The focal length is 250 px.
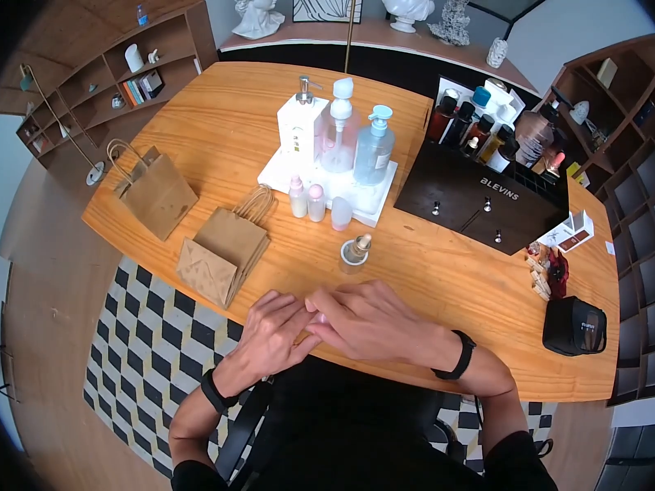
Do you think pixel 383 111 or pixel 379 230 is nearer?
pixel 383 111

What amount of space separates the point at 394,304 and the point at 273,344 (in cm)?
14.6

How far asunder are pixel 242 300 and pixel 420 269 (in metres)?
0.324

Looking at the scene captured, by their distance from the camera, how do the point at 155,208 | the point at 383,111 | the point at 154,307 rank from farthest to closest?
the point at 154,307, the point at 155,208, the point at 383,111

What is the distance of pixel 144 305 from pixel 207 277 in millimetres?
1131

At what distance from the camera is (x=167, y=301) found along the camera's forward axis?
1.118 meters

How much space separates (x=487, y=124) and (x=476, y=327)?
1.182 feet

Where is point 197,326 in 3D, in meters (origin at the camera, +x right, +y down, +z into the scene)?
(-0.652, 0.402, 1.081)

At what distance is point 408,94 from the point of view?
2.248ft

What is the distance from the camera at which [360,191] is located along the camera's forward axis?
0.481 m

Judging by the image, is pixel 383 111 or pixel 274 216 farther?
pixel 274 216

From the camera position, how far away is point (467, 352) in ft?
0.852

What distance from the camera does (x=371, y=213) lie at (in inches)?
17.95

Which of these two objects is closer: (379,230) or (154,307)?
(379,230)

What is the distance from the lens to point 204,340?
41.67 inches

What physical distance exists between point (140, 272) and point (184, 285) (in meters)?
1.077

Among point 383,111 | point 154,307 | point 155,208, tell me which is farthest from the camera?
point 154,307

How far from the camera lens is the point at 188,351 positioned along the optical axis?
1023 mm

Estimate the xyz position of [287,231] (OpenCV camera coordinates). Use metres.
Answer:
(-0.075, -0.026, 0.468)

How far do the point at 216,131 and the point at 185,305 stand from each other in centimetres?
93.0

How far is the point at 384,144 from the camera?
1.368 ft

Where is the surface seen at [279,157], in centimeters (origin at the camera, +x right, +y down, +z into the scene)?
(-10.3, -18.4, 49.5)

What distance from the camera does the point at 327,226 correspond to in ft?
1.560
